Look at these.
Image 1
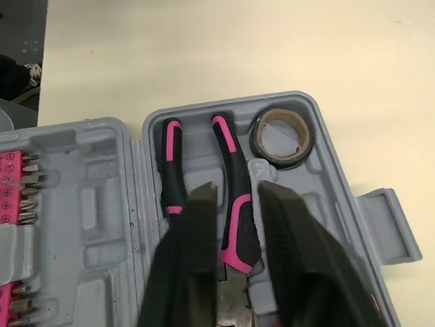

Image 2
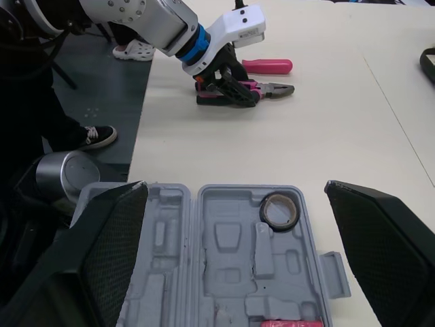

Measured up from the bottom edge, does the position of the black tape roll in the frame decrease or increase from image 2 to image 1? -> Increase.
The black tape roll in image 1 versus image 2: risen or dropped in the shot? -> Risen.
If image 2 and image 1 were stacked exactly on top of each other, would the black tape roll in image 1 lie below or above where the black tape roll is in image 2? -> Above.
